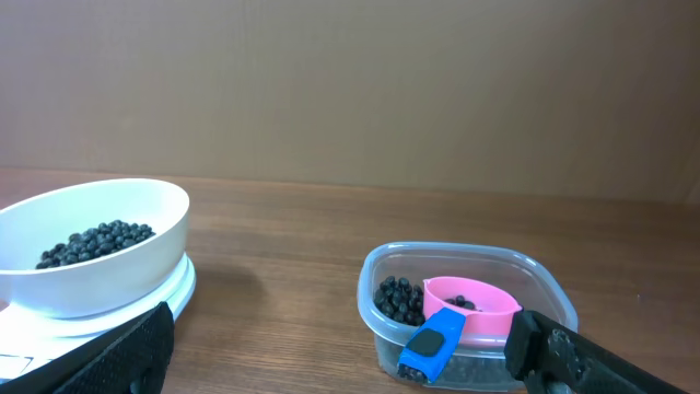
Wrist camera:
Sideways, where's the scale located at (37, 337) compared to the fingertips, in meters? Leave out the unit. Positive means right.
-0.254

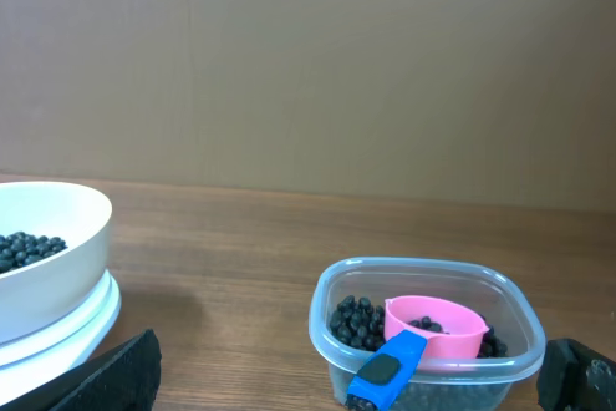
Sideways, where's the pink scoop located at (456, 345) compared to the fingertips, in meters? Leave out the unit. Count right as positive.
0.065

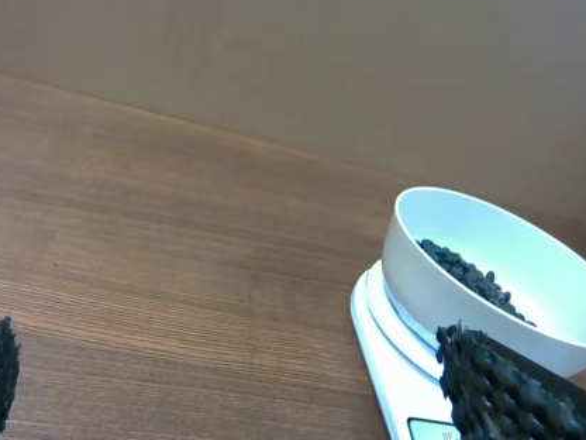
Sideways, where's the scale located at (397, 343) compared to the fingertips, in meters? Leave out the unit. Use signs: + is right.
0.110

